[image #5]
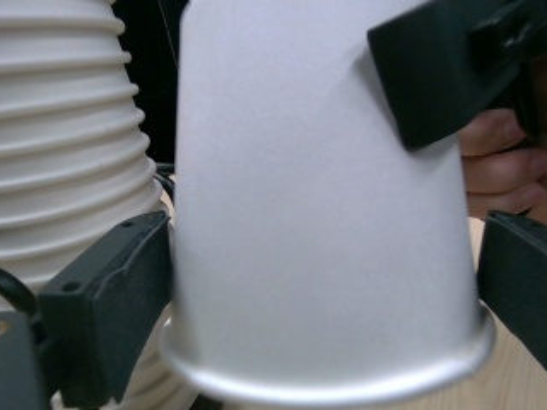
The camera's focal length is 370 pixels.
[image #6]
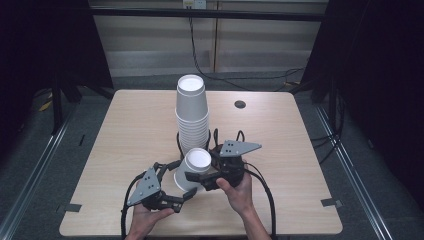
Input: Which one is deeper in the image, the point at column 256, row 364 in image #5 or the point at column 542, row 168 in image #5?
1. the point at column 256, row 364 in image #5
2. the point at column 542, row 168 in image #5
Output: 2
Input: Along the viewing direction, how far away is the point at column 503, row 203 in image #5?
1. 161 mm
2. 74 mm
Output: 1
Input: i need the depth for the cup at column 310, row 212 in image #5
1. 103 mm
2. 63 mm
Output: 2
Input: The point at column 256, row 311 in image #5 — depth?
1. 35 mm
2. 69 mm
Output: 2
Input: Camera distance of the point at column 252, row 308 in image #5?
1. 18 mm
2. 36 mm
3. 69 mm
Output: 3
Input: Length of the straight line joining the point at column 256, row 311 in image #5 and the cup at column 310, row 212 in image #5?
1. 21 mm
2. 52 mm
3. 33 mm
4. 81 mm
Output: 1
